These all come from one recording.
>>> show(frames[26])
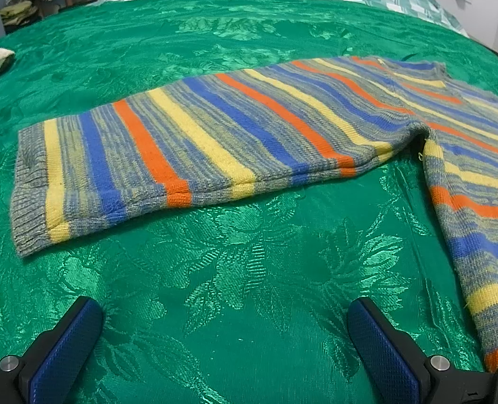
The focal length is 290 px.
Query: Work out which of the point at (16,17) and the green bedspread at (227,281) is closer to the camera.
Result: green bedspread at (227,281)
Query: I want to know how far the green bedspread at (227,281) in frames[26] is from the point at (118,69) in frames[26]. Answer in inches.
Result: 8.9
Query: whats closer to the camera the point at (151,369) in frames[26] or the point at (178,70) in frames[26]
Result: point at (151,369) in frames[26]
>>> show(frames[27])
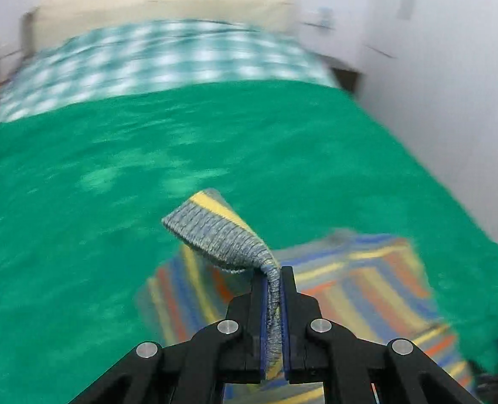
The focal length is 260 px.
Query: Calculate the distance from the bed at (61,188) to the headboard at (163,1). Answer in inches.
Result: 47.2
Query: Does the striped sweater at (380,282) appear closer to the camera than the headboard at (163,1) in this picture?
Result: yes
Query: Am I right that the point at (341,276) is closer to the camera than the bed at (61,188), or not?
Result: yes
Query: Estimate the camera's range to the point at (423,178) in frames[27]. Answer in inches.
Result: 23.0
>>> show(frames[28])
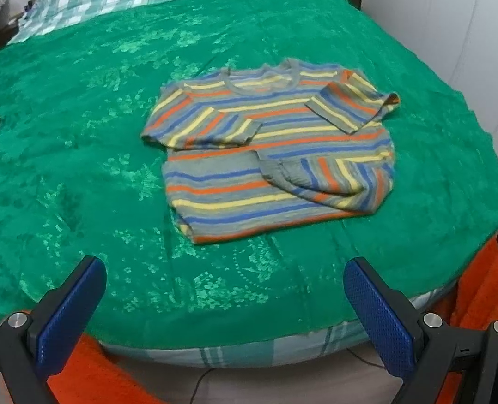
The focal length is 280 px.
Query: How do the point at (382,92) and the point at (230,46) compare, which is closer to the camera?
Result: point at (382,92)
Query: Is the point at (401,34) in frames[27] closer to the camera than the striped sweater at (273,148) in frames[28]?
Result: no
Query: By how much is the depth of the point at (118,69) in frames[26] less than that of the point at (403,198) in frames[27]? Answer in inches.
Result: 11.4
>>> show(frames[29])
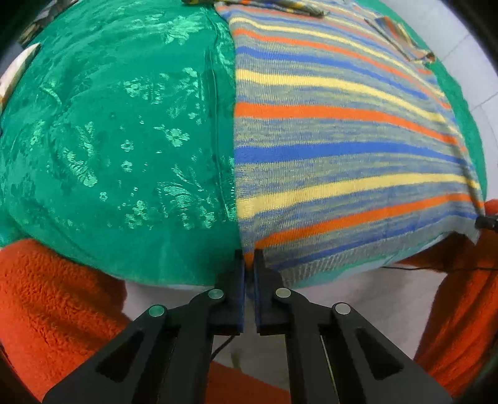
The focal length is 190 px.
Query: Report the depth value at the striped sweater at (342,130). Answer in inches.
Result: 4.4
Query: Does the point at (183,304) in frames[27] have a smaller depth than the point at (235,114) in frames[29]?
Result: no
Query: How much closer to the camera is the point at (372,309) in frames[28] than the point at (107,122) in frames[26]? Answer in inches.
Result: 2.6
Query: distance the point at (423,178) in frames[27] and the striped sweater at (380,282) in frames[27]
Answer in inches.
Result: 15.1
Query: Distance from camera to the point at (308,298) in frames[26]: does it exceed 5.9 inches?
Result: no
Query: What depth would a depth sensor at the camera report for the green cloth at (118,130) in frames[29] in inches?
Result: 3.8
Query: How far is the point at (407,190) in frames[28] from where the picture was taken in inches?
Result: 15.5
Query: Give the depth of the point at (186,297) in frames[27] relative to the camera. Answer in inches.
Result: 12.9
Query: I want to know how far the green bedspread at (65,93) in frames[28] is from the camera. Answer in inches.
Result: 21.2
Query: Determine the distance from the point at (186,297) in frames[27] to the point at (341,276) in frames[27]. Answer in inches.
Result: 9.1
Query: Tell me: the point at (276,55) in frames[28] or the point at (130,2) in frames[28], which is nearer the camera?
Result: point at (276,55) in frames[28]
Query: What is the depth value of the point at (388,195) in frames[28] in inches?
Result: 15.2
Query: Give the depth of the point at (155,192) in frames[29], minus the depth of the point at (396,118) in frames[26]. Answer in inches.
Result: -2.6
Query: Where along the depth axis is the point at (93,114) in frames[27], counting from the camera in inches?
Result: 27.9
